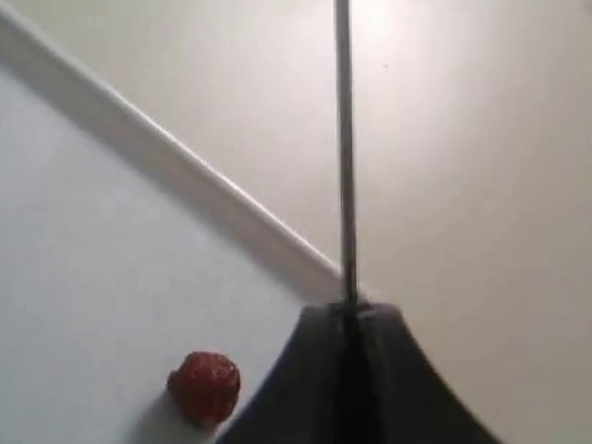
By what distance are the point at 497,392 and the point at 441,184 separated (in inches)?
4.43

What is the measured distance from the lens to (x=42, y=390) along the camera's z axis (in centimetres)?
23.8

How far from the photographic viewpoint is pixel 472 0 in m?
0.491

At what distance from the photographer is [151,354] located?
0.261 metres

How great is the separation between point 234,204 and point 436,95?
173mm

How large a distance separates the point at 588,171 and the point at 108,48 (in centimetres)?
32.1

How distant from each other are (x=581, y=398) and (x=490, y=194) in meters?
0.117

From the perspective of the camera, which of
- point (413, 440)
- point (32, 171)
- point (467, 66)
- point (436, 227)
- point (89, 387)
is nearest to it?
point (413, 440)

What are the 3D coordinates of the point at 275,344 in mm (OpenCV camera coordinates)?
(-8, 48, 287)

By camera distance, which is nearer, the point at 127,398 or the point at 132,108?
the point at 127,398

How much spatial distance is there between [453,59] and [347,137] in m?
0.121

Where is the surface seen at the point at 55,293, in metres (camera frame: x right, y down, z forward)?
(-0.082, 0.024, 0.254)

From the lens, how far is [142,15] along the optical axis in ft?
1.084

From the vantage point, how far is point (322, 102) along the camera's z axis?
0.365 meters

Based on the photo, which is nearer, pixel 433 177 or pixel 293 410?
pixel 293 410

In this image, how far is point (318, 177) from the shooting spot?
0.340 m

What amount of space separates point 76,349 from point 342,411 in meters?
0.171

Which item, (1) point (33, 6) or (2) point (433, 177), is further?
(2) point (433, 177)

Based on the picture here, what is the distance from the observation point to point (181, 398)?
252mm

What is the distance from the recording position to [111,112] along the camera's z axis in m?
0.294

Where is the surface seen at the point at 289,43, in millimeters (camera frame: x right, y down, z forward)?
(-4, -95, 372)

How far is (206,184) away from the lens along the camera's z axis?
0.994ft

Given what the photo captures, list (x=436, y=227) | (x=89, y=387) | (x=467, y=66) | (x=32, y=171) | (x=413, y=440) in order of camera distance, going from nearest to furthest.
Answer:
(x=413, y=440) → (x=89, y=387) → (x=32, y=171) → (x=436, y=227) → (x=467, y=66)
